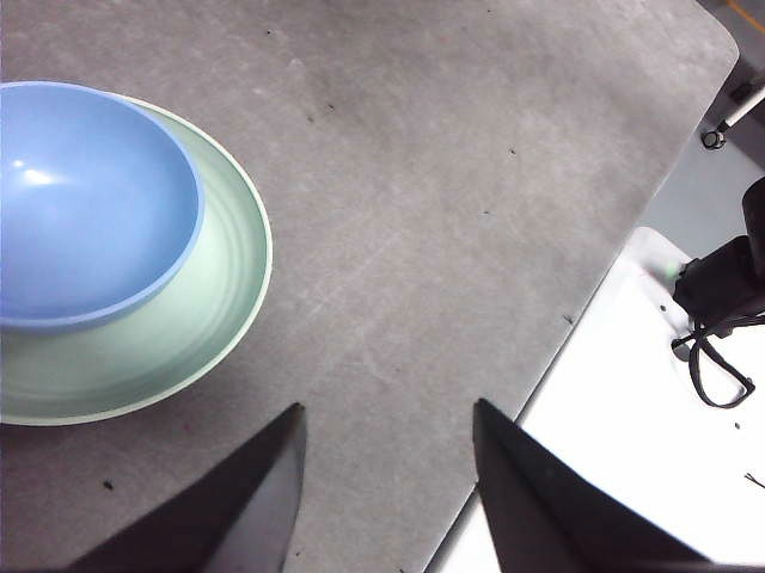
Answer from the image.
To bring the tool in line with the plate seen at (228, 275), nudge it left.
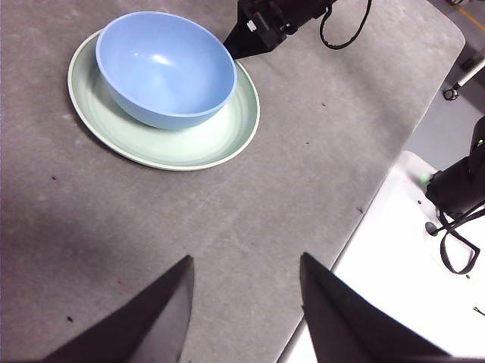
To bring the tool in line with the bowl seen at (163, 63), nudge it left.
